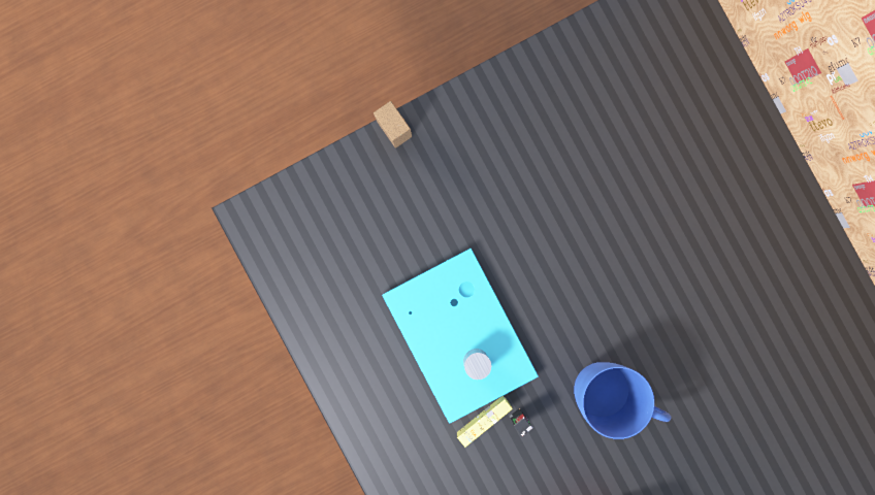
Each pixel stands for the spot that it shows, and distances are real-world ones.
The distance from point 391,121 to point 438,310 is 26 cm.
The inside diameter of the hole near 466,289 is 2 cm.
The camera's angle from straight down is 1 deg.
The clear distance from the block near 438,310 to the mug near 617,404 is 5 cm.
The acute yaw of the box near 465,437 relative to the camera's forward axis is 51 deg.
